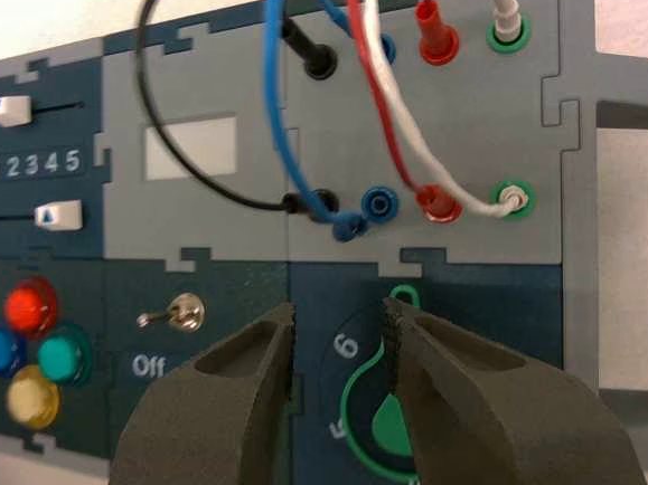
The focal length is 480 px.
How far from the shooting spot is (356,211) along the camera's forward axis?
18.1 centimetres

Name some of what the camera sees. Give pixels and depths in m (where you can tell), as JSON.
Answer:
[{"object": "light grey panel", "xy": [469, 113], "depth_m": 0.165}, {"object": "blue wire", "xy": [279, 113]}]

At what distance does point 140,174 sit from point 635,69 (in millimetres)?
196

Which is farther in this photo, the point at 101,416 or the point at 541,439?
the point at 101,416

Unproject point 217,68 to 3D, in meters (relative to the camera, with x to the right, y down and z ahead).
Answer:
(-0.046, -0.075, 0.202)

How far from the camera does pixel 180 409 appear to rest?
0.07 metres

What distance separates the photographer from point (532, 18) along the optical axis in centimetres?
15.7

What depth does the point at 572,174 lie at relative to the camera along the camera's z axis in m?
0.15

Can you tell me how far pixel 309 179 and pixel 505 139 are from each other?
73 mm

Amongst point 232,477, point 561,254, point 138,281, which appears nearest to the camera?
point 232,477

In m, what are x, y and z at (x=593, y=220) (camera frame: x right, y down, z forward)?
(0.086, -0.007, 0.152)

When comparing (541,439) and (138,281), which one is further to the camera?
(138,281)

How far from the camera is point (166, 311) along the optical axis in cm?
21.2

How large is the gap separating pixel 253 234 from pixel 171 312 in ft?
0.17

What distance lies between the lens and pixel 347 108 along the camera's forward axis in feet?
0.59

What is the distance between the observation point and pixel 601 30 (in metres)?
0.23

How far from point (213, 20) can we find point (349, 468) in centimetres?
19.4

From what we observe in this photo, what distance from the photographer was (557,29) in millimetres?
154
